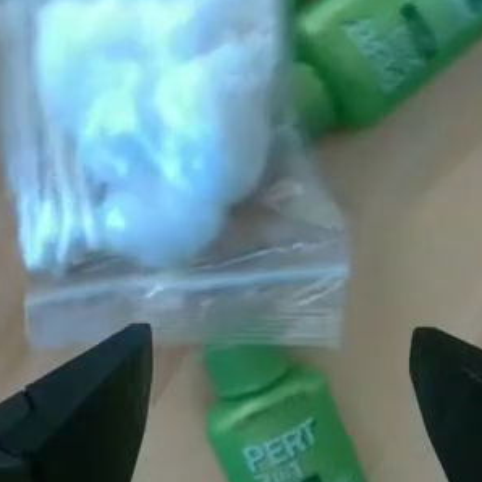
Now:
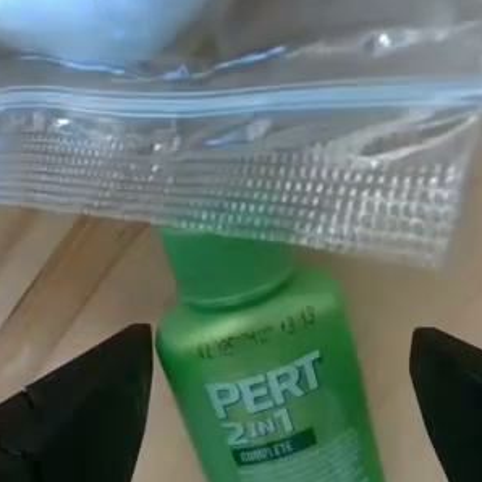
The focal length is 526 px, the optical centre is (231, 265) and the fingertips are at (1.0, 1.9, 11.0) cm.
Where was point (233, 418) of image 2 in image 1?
[261, 471]
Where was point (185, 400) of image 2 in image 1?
[227, 466]
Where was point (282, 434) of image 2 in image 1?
[296, 480]
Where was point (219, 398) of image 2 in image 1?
[250, 457]
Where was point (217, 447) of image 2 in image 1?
out of view
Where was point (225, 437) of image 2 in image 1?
out of view
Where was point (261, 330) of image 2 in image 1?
[272, 406]
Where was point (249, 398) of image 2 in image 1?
[271, 455]
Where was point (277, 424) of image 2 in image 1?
[292, 472]
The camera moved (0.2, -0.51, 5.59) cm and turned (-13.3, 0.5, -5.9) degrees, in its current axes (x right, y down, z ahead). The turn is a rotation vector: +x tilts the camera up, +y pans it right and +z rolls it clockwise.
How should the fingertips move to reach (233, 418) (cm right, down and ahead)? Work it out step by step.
In image 1: (261, 471)
Lens distortion: small
Without the rotation = (261, 471) rotated by (13.3, -0.5, 5.9) degrees = (241, 341)
Shift in y = 341 - 418 = -77 px
Pixels from centre = 341 - 265 = 76 px
Depth = (focal length × move down - pixels from centre × move ahead) / shift = (526 × (-0.51) - 76 × 5.59) / (-77) = (-268.26 - 424.84) / (-77) = -693.1 / (-77) = 9.0 cm
Right of the camera = (x - centre x) × depth / focal length = (233 - 231) × 9.0 / 526 = 0.0 cm
Down from the camera = (y - centre y) × depth / focal length = (418 - 265) × 9.0 / 526 = 2.6 cm
Offset = (right, down, depth) - fingertips = (0.0, 2.6, 9.0) - (1.0, 1.9, 11.0) = (-1.0, 0.7, -2.0) cm
Is that point where the fingertips would close? yes
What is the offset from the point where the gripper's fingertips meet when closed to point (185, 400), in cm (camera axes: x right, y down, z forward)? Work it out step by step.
In image 1: (227, 466)
Lens distortion: small
Without the rotation = (227, 466) rotated by (13.3, -0.5, 5.9) degrees = (209, 334)
Shift in y = 334 - 400 = -66 px
Pixels from centre = 334 - 265 = 69 px
Depth = (focal length × move down - pixels from centre × move ahead) / shift = (526 × (-0.51) - 69 × 5.59) / (-66) = (-268.26 - 385.71) / (-66) = -653.97 / (-66) = 9.9 cm
Right of the camera = (x - centre x) × depth / focal length = (185 - 231) × 9.9 / 526 = -0.9 cm
Down from the camera = (y - centre y) × depth / focal length = (400 - 265) × 9.9 / 526 = 2.5 cm
Offset = (right, down, depth) - fingertips = (-0.9, 2.5, 9.9) - (1.0, 1.9, 11.0) = (-1.9, 0.6, -1.1) cm
Is that point where the fingertips would close? yes
